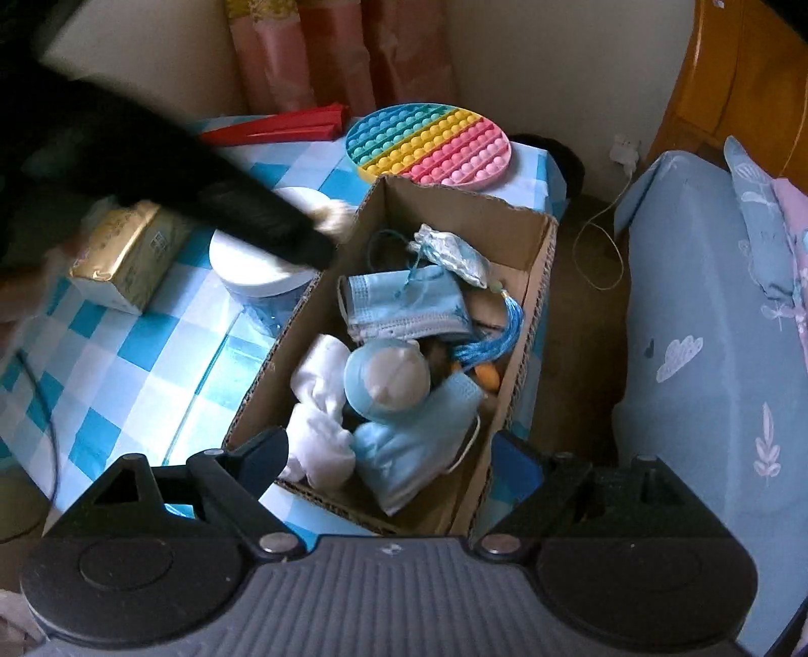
To grasp the white lid seen at column 397, row 373, what opening width is needed, in centimetres?
Answer: 3.3 cm
Using depth, how far is the rainbow pop-it disc seen at column 422, row 142 from the cardboard box seen at column 133, row 245, in centimetres?
Answer: 31.9 cm
what depth is the cardboard box seen at column 133, row 245 at
Measure in centimetres.
Answer: 26.5 cm
